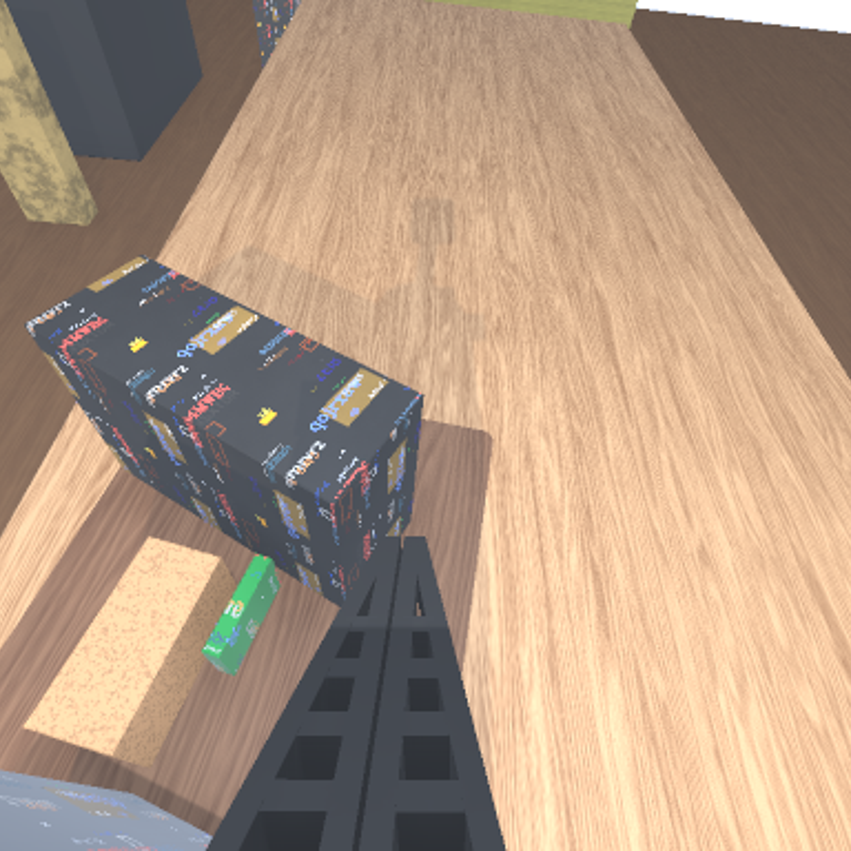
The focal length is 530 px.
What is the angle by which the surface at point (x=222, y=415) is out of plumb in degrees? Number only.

90

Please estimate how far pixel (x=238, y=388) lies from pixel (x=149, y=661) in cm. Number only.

14

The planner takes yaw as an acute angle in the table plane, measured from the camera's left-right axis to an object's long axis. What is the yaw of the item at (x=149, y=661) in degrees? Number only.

75

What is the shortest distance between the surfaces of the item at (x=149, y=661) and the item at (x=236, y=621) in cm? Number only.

1

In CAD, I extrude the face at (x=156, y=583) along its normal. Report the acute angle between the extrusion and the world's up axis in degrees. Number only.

0

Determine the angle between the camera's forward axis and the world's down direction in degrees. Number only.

38

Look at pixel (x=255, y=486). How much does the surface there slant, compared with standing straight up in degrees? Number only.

0

